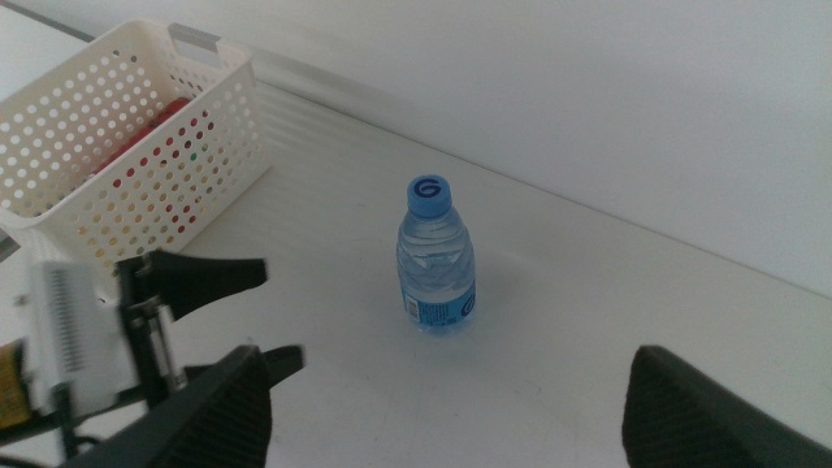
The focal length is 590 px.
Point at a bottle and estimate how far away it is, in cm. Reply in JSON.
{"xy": [434, 248], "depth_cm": 43.7}
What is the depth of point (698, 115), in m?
0.471
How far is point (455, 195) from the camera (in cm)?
63.5
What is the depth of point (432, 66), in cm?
59.9
